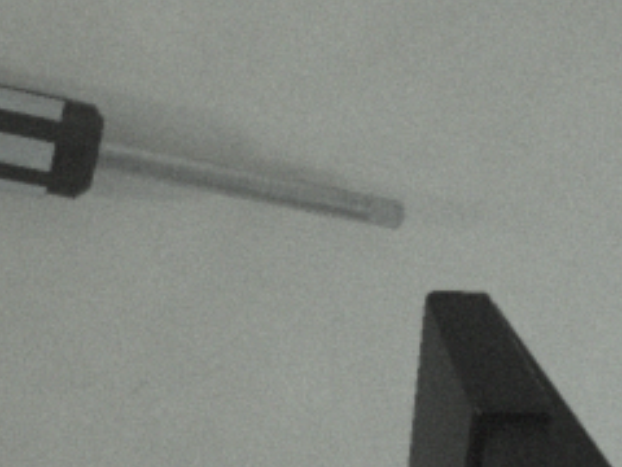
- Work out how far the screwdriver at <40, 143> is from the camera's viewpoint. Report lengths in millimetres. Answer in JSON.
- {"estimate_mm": 171}
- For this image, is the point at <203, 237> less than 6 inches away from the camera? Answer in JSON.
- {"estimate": false}
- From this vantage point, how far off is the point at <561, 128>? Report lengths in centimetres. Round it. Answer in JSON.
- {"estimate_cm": 25}
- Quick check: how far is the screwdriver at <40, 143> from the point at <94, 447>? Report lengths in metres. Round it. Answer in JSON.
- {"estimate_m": 0.08}
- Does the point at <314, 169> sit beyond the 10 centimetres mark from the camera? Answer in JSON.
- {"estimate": true}
